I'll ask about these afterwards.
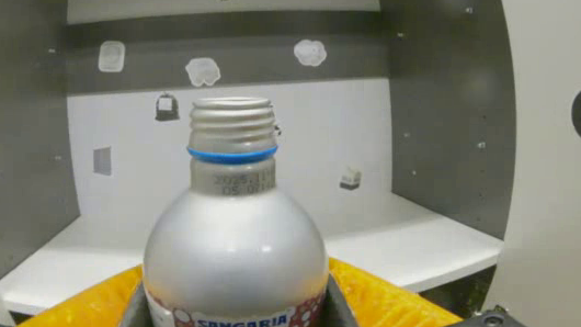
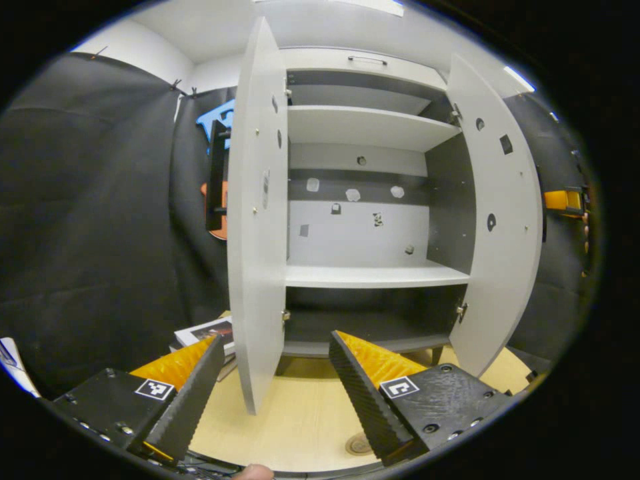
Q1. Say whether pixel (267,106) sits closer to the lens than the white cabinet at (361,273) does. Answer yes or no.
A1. Yes.

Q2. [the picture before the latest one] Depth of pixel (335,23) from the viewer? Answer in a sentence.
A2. From the lens, pixel (335,23) is about 18.9 inches away.

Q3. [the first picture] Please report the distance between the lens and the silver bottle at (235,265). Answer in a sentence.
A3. The picture puts the silver bottle at (235,265) at a depth of 3.3 inches.

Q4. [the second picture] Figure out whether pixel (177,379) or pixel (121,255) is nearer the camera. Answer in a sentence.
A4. In the depth comparison of pixel (121,255) and pixel (177,379), the closer one is pixel (177,379).

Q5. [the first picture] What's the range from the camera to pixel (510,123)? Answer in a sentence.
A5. The depth of pixel (510,123) is 11.3 inches.

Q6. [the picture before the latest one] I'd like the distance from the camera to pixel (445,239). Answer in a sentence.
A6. Pixel (445,239) sits 13.9 inches from the camera.

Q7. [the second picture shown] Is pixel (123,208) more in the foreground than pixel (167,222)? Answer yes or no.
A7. Yes.

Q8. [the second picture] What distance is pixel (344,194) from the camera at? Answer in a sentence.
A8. Pixel (344,194) is at a depth of 26.5 inches.

